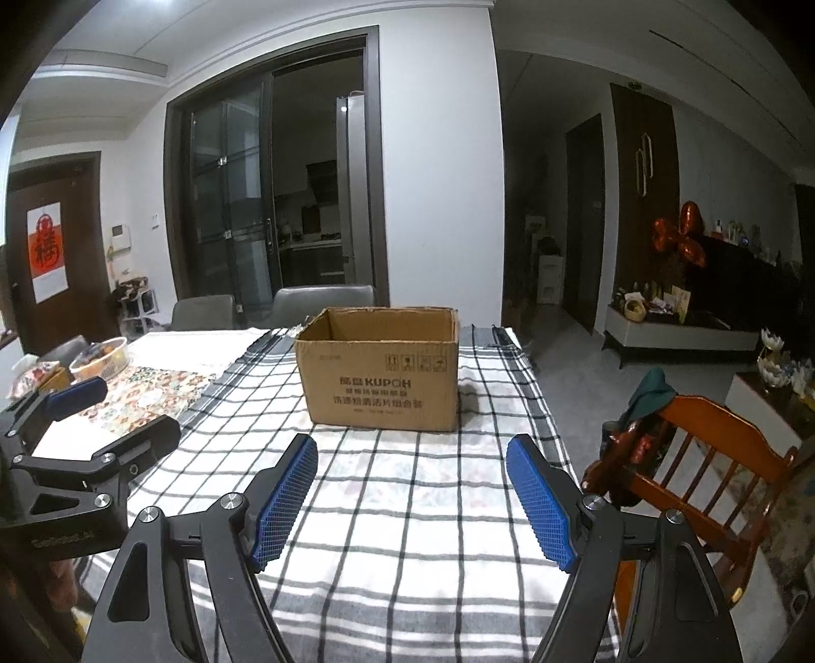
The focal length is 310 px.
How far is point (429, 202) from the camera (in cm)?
142.1
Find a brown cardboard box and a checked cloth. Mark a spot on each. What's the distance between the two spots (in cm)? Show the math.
Brown cardboard box: at (372, 366), depth: about 42.8 cm
Checked cloth: at (411, 556), depth: about 27.9 cm
Offset in the image plane: about 20.0 cm
Depth offset = 42.8 - 27.9 = 14.9 cm
Straight-line distance = sqrt(offset in the image plane^2 + depth offset^2) = sqrt(20.0^2 + 14.9^2) = 24.9 cm
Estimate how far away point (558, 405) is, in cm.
168.8
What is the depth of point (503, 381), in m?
0.599
